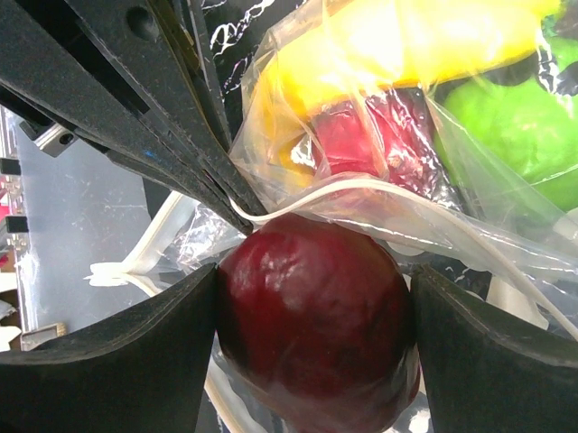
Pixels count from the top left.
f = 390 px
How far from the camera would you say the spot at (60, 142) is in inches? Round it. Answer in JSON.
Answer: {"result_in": 7}
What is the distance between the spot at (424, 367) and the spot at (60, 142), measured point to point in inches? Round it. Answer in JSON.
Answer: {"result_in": 7}
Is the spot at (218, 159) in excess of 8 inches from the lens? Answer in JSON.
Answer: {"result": false}
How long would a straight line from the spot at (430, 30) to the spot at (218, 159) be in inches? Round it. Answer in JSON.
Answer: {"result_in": 4}
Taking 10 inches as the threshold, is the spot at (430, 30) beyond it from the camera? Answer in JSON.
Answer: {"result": false}
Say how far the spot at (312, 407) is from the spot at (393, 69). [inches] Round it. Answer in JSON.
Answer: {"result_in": 5}
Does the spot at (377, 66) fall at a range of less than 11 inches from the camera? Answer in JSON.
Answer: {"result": true}
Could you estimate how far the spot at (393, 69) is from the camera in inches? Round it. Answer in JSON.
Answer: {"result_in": 6}
